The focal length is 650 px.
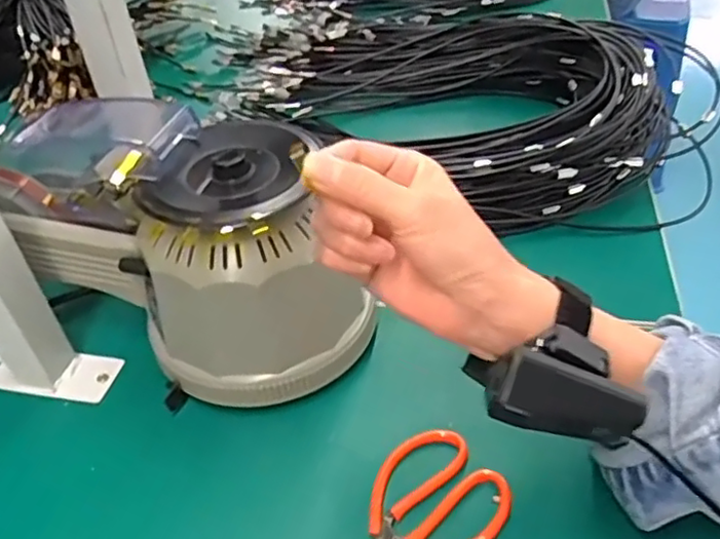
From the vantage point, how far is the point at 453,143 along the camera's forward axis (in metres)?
0.58

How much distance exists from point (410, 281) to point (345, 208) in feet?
0.16

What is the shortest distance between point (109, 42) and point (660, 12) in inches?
63.31

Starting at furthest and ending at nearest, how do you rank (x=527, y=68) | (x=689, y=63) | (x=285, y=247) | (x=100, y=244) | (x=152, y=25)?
(x=152, y=25), (x=527, y=68), (x=689, y=63), (x=100, y=244), (x=285, y=247)

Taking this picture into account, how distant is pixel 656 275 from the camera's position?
58.0 centimetres

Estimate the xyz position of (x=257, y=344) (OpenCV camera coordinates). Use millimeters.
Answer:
(-65, 48, 419)

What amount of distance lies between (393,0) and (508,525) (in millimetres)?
842

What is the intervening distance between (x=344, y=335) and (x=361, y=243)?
0.12 meters

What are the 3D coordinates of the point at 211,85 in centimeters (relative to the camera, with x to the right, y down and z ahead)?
(-18.5, -22.9, 82.0)

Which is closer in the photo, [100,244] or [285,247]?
[285,247]

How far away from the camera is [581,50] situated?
687 mm

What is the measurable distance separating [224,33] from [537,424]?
0.80 m

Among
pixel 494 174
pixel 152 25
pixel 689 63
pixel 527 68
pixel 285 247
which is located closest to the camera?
pixel 285 247

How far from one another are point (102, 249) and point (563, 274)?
1.282 feet

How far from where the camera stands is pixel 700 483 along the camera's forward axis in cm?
31.3

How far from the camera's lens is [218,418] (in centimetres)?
43.9

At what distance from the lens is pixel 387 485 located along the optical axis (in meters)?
0.39

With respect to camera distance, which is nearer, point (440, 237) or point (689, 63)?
point (440, 237)

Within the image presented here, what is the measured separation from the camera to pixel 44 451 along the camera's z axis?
0.44 metres

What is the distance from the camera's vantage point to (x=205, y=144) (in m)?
0.43

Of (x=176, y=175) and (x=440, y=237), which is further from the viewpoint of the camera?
(x=176, y=175)

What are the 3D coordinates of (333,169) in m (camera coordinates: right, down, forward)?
(-0.012, -0.045, 0.294)

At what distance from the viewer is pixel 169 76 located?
84.9 centimetres
